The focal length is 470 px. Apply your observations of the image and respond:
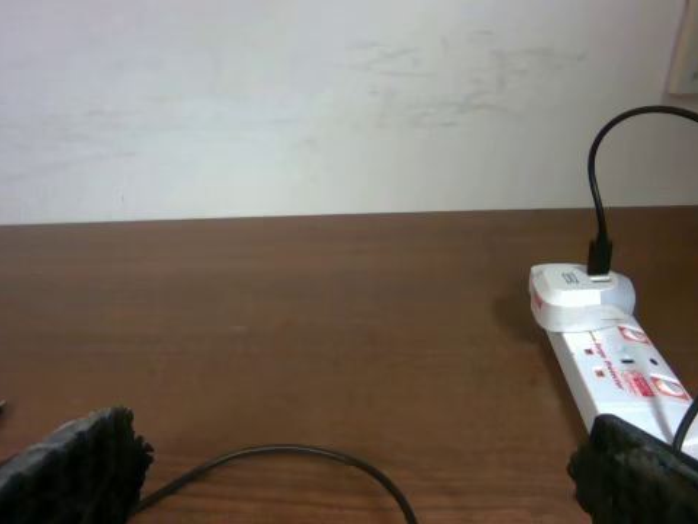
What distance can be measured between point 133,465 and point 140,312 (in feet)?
1.329

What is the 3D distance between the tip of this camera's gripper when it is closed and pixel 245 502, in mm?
221

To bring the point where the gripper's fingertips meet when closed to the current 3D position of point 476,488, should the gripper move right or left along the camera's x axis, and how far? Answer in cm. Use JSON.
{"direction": "right", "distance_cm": 7.2}

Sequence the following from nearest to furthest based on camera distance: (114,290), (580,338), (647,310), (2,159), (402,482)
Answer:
(402,482), (580,338), (647,310), (114,290), (2,159)

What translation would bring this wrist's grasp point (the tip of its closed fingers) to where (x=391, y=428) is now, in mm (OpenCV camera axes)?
(27, 78, 224)

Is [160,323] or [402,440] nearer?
[402,440]

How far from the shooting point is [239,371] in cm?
38.2

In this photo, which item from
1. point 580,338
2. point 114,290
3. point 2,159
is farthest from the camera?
point 2,159

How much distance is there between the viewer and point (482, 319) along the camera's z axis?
421 millimetres

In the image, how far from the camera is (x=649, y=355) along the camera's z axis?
0.323 meters

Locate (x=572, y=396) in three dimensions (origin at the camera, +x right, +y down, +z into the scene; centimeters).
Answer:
(16.0, 9.7, 33.3)

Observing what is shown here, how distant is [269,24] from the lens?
1.774 feet

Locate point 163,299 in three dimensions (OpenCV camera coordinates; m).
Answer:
(-0.189, 0.038, 0.487)

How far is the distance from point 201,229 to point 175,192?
0.216ft

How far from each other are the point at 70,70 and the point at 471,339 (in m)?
0.564

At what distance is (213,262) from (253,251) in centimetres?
4.9

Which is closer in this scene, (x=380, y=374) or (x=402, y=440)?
(x=402, y=440)

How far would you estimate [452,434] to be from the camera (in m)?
0.310

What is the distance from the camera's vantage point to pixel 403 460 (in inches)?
11.66

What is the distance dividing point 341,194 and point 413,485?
16.55 inches

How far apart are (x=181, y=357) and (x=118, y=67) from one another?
384 mm

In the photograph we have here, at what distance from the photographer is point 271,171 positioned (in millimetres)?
624

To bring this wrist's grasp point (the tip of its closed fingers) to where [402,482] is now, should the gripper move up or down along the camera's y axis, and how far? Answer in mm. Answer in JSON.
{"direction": "down", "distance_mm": 98}

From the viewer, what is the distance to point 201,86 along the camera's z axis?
57.8 centimetres

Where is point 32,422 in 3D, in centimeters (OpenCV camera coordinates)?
(-22.8, 11.6, 34.6)

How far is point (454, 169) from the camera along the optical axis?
0.607m

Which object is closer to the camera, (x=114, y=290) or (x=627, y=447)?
(x=627, y=447)
